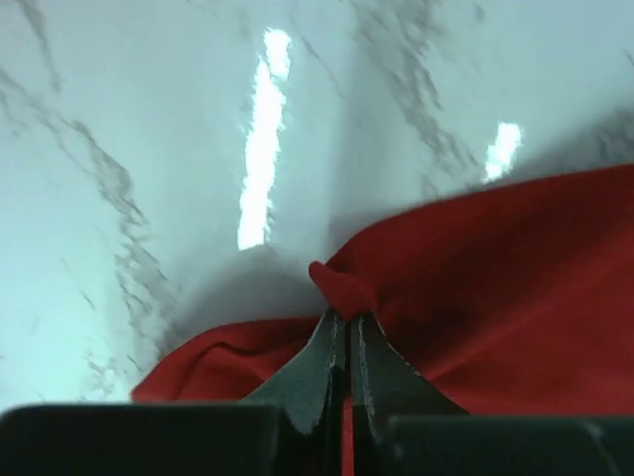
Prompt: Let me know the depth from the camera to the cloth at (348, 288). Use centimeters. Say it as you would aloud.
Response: Fifteen centimetres.

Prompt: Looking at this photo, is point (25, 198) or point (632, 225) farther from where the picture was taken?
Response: Point (25, 198).

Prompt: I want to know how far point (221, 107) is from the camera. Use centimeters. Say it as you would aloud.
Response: Fourteen centimetres.

